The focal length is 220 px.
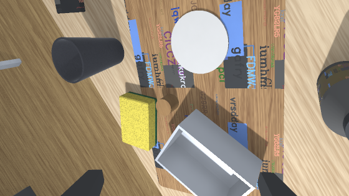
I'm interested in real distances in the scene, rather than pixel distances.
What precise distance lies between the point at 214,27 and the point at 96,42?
195 millimetres

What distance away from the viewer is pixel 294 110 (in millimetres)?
315

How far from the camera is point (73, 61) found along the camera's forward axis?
0.400 meters

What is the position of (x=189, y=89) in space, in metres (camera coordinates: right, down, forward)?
(0.027, -0.014, 0.388)

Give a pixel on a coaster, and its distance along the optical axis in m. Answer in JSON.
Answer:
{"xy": [199, 42], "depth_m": 0.347}

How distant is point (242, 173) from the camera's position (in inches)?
12.58

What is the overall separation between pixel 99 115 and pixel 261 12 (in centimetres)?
159.6

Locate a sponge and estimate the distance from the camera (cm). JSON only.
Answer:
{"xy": [138, 120], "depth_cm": 42.8}

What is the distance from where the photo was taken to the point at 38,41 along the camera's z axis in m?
1.783

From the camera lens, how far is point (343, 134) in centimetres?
20.1

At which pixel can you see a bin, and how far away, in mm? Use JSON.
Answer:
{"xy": [205, 167], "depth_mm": 423}

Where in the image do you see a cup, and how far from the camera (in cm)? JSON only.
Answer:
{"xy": [90, 54], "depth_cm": 35.4}

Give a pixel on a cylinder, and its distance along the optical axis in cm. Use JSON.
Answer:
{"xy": [167, 105], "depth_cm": 38.5}

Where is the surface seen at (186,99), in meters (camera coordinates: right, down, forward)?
(0.021, 0.002, 0.398)

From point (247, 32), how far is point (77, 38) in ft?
0.851

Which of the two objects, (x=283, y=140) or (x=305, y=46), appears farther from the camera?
(x=283, y=140)

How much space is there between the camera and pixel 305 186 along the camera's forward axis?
1.127ft

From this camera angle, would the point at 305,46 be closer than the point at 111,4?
Yes

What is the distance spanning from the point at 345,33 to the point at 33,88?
2.315 meters

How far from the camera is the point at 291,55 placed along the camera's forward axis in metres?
0.295

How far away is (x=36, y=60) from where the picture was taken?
187.7 cm

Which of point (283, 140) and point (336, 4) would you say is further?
point (283, 140)
